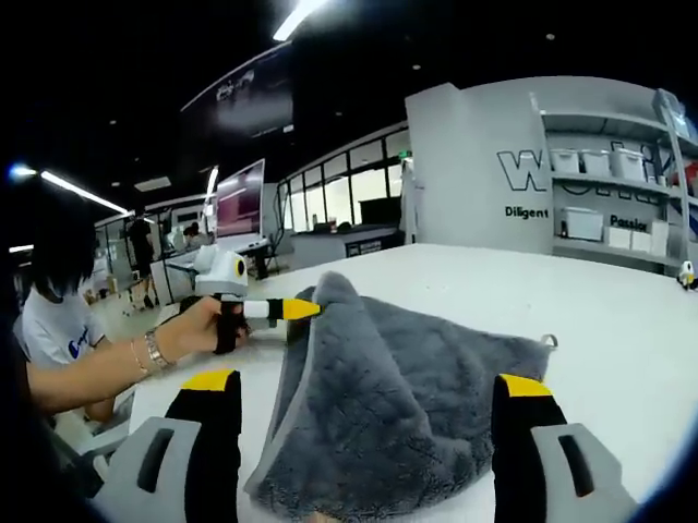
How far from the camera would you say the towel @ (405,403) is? Roughly 0.15m.
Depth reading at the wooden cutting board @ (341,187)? Not visible.
